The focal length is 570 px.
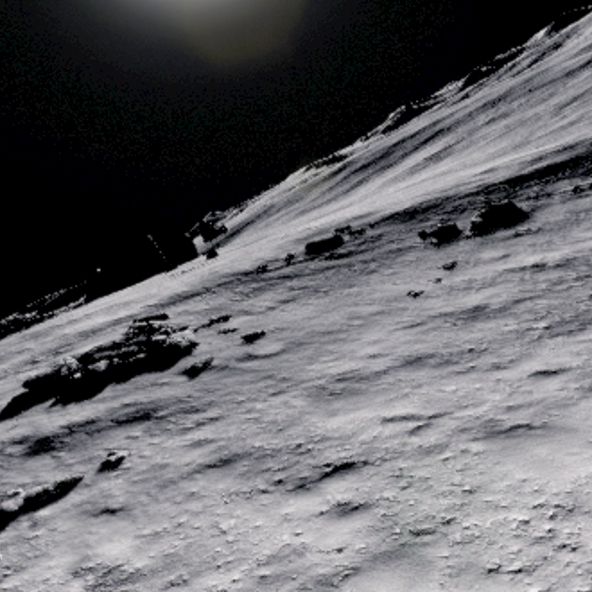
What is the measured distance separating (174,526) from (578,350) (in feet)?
22.9

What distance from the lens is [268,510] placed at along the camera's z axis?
7.62 metres

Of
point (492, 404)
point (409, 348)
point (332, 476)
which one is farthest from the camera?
point (409, 348)

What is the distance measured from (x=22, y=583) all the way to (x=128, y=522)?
136 centimetres

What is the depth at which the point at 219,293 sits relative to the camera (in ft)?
82.9

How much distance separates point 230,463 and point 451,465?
3.66m

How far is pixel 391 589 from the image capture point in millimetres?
5465

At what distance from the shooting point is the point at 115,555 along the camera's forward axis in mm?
7719

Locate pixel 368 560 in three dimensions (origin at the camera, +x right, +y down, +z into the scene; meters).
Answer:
(0.76, 2.65, 5.99)

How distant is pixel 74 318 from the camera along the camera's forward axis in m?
34.8

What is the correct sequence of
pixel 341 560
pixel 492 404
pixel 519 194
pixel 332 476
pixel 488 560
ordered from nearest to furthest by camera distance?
pixel 488 560
pixel 341 560
pixel 332 476
pixel 492 404
pixel 519 194

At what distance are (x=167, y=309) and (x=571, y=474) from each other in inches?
826

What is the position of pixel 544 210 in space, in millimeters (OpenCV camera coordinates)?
(10222, -3513, 22522)

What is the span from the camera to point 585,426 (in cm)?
718

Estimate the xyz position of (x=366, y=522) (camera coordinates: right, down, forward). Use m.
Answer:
(0.83, 2.54, 6.66)

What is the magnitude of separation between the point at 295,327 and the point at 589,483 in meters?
11.3

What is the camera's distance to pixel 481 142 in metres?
61.5

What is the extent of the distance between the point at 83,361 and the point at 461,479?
1429cm

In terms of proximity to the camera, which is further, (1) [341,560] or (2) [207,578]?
(2) [207,578]

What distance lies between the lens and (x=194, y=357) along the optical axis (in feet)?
54.1

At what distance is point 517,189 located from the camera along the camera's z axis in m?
27.8

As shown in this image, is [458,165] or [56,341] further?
[458,165]
